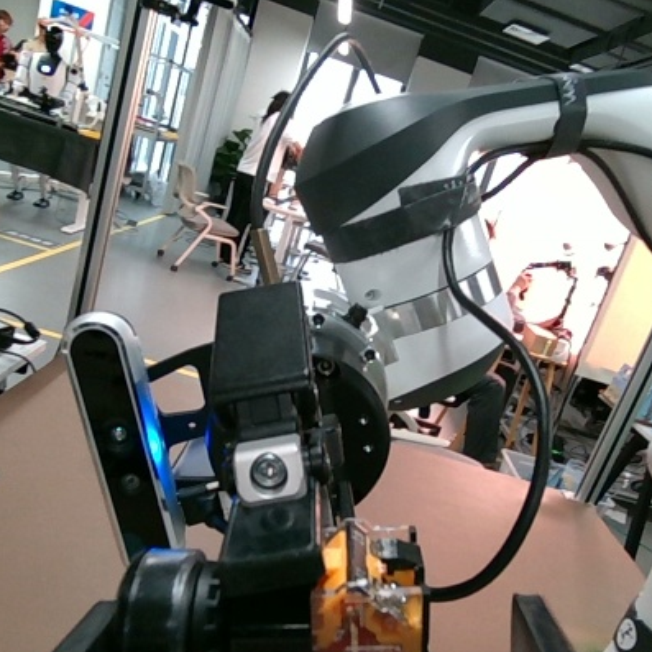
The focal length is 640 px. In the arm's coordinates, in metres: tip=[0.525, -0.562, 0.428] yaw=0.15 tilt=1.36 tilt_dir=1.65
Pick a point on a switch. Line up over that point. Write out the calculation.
Switch: at (373, 626)
Going straight down, the gripper lands at: (326, 608)
Error right in the picture: about 0.008 m
Error up in the picture: about -0.018 m
Picture right, in the arm's axes = (cos(yaw), sin(yaw)) = (cos(0.15), sin(0.15)) = (0.989, 0.149)
Picture up, in the arm's axes = (-sin(yaw), cos(yaw)) = (-0.149, 0.989)
Move = error right * picture right + error up * picture up = 0.008 * (0.989, 0.149) + (-0.018) * (-0.149, 0.989) = (0.011, -0.017) m
Goal = tip + move = (0.525, -0.562) + (0.011, -0.017) = (0.536, -0.579) m
Distance to move = sqrt(0.011^2 + (-0.017)^2) = 0.02025 m
Already lined up (within 0.02 m)? 0.02025 >= 0.02, so no
